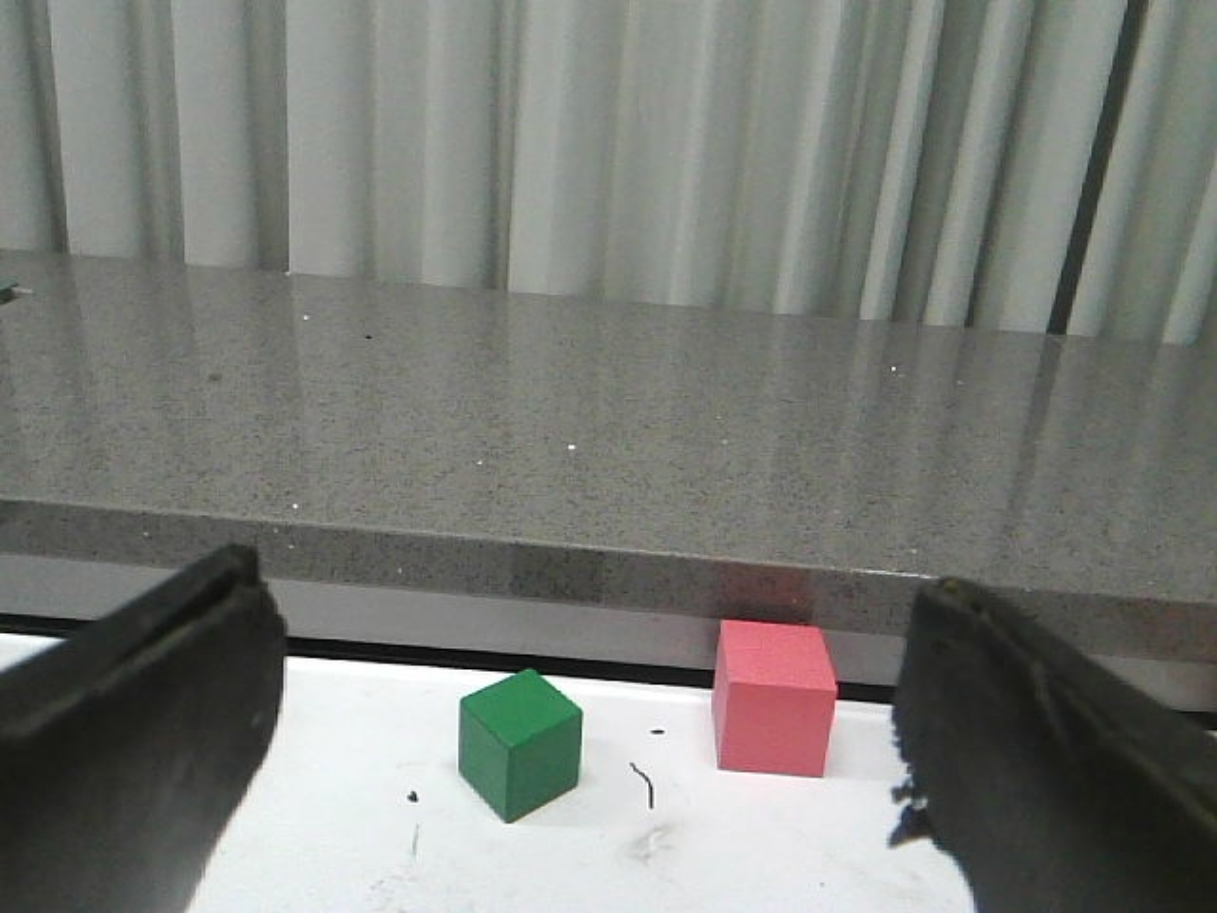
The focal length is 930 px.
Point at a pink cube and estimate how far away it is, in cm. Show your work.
Pixel: (774, 679)
Edges: (768, 770), (780, 624)
Apparent size = sqrt((780 - 768)^2 + (770 - 624)^2) = 146 px
Real size ≈ 8.2 cm
Depth = focal length * real size / apparent size = 930 * 8.2 / 146 = 52.2 cm
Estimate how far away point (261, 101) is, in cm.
116.2
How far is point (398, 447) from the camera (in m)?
0.691
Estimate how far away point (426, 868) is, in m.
0.455
